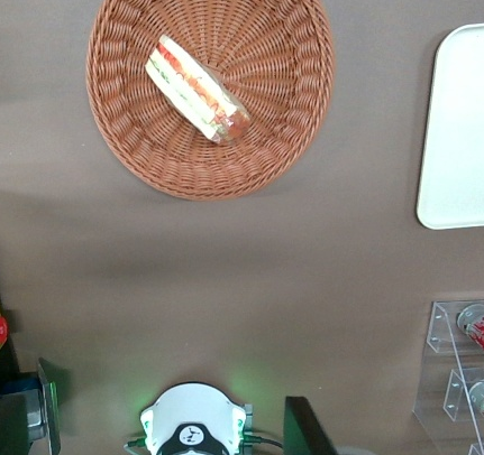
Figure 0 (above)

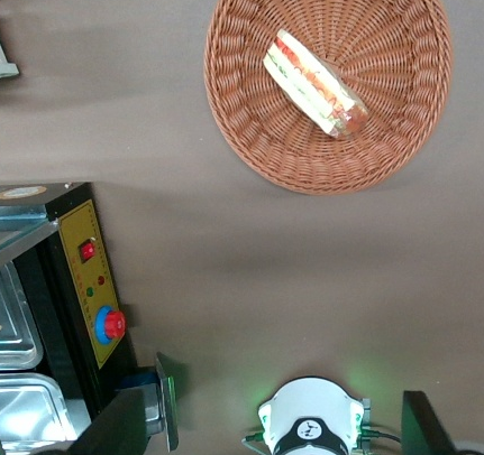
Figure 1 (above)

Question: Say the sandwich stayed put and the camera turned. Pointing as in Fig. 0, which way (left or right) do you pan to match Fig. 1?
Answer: Left

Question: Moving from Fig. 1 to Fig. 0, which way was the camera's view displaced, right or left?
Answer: Right

